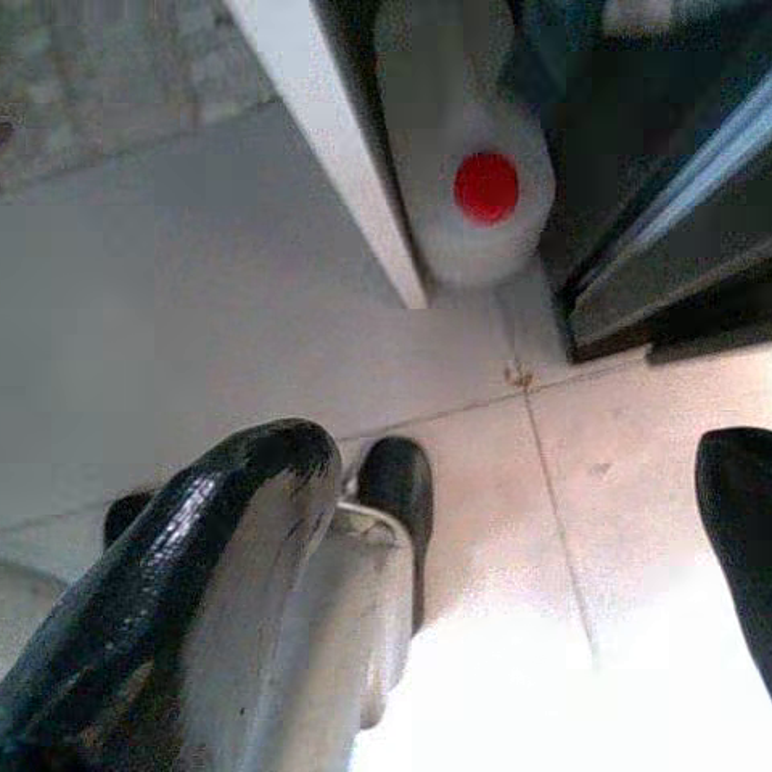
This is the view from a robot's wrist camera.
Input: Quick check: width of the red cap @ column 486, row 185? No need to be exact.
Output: about 5 centimeters
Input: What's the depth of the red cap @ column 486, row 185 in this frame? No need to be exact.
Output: about 44 centimeters
